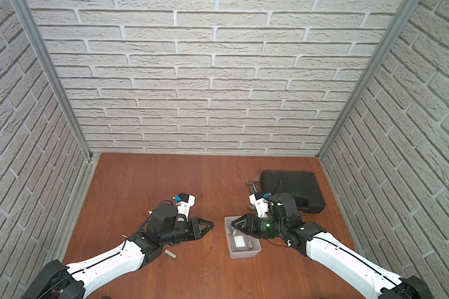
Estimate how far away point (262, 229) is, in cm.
72.7
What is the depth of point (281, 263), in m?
0.890
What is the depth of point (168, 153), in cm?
125.7
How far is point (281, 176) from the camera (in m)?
1.072
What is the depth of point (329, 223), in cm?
100.0
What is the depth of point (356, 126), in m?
1.012
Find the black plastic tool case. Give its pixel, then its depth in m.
(274, 183), 1.067 m
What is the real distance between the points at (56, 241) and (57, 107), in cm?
54.6
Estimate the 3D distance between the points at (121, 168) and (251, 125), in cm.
65.1
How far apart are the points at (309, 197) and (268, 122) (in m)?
0.379
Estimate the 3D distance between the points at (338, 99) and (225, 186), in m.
0.601
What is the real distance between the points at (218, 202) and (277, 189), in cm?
25.5
